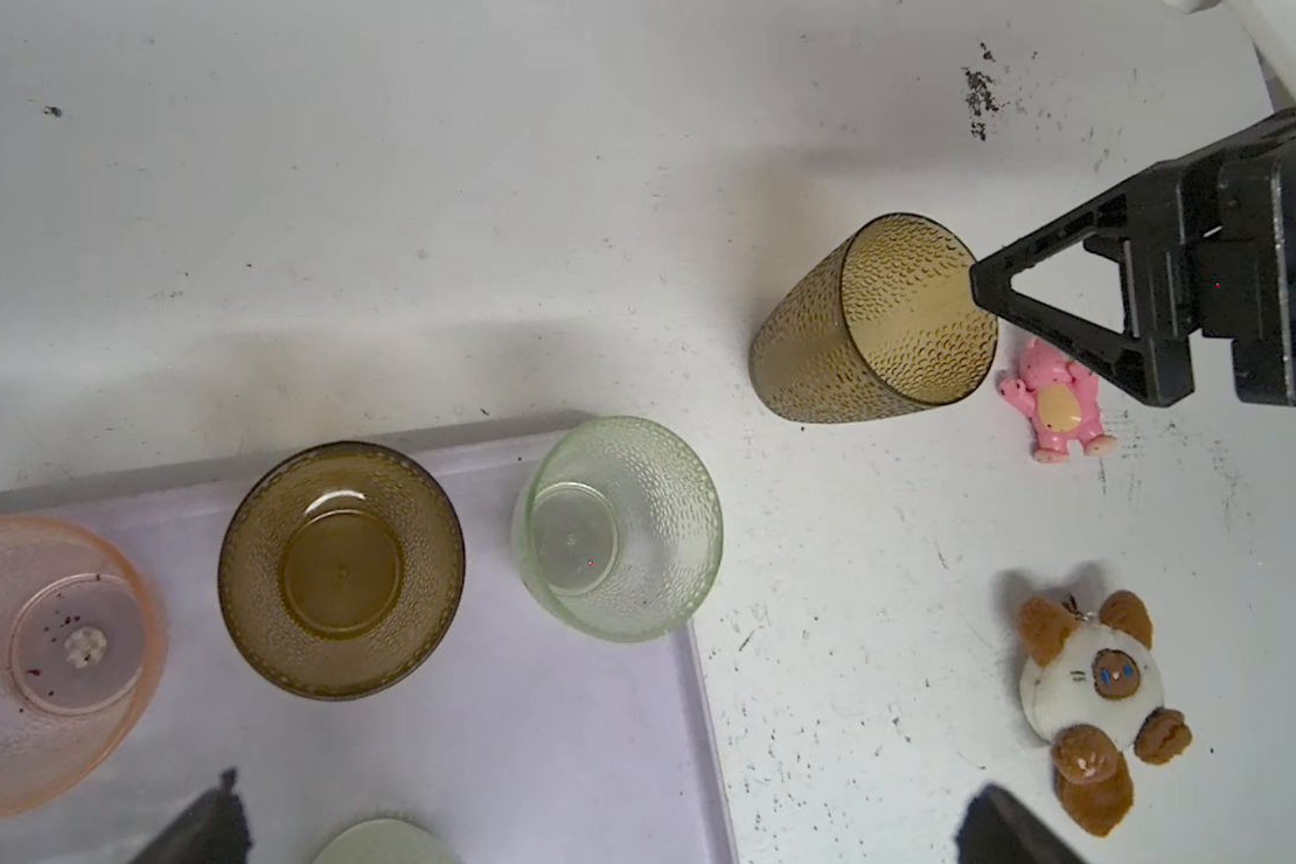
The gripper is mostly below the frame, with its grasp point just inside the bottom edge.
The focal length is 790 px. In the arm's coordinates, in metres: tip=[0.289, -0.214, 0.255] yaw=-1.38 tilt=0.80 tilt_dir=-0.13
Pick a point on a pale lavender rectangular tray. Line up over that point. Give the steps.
Pale lavender rectangular tray: pixel (537, 741)
Spot straight below the gripper: (397, 686)
Gap right in the image: about 0.057 m
Gap up in the image: about -0.021 m
Image right, in the arm's axes = (cos(yaw), sin(yaw)) = (cos(-1.38), sin(-1.38)) = (0.190, -0.982)
Image up, in the arm's axes = (-sin(yaw), cos(yaw)) = (0.982, 0.190)
Move = gap right * image right + gap up * image up = 0.057 * (0.190, -0.982) + (-0.021) * (0.982, 0.190) = (-0.010, -0.060) m
New position = tip + move = (0.289, -0.214) + (-0.010, -0.060) = (0.279, -0.274) m
Length of the move = sqrt((-0.010)^2 + (-0.060)^2) = 0.061 m
Lined up already (within 0.02 m)? 0.061 >= 0.02, so no
